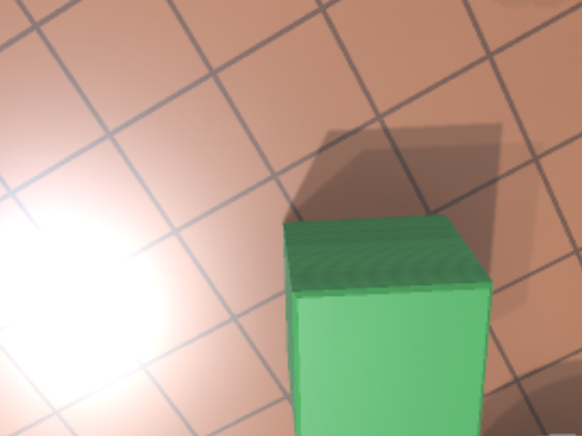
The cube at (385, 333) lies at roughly 204mm from the camera.
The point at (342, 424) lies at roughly 214mm from the camera.
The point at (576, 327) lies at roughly 270mm from the camera.
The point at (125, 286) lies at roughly 254mm from the camera.
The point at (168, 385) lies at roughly 269mm from the camera.
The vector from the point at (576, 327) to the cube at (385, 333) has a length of 102mm.
